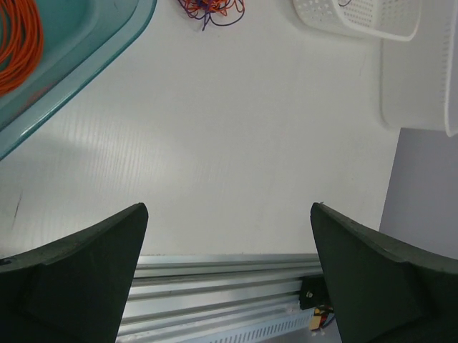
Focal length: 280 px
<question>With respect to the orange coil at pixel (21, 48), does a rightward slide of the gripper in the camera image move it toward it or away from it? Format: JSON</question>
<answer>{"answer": "away from it"}</answer>
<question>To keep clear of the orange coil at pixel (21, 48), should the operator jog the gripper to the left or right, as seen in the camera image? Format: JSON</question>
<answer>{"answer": "right"}</answer>
